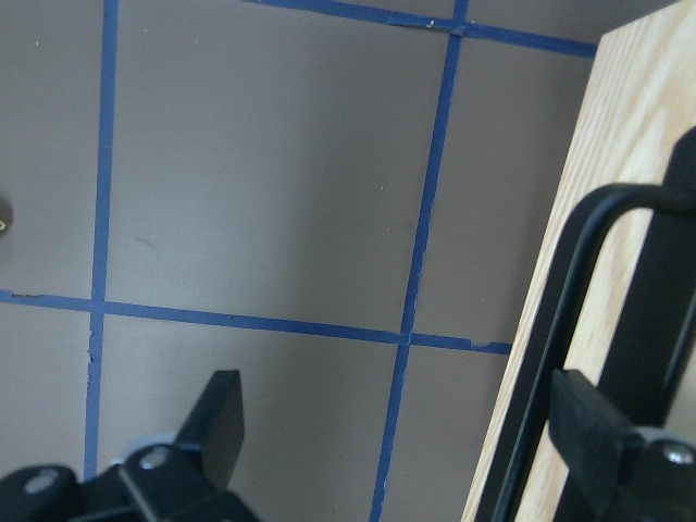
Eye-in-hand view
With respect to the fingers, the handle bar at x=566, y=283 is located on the right.
